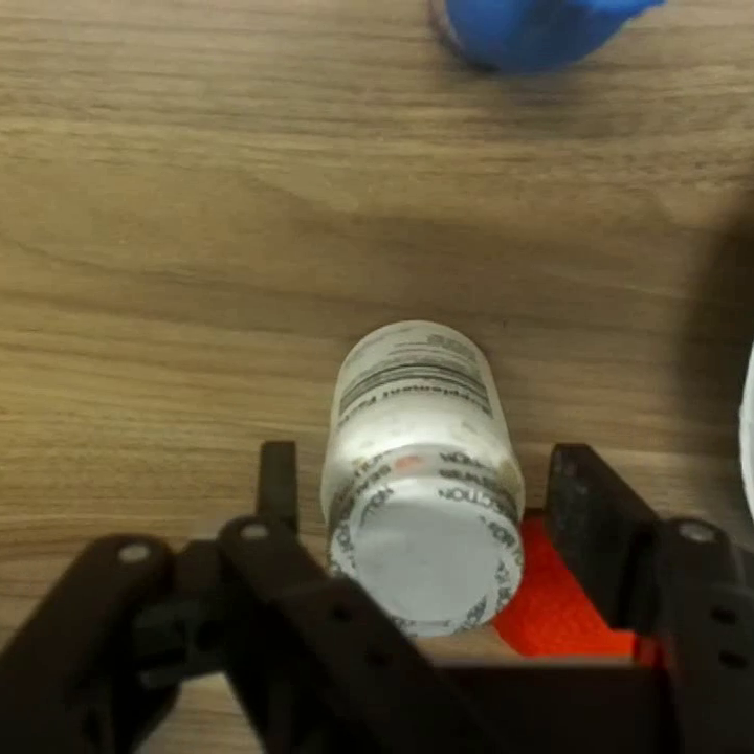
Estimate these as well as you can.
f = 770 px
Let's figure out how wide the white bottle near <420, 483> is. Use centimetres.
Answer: 4.3 cm
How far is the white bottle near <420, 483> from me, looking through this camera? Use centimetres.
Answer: 14.9 cm
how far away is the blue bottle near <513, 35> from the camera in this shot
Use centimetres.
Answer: 12.2 cm
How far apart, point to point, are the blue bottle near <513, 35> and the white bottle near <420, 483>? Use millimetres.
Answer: 80 mm
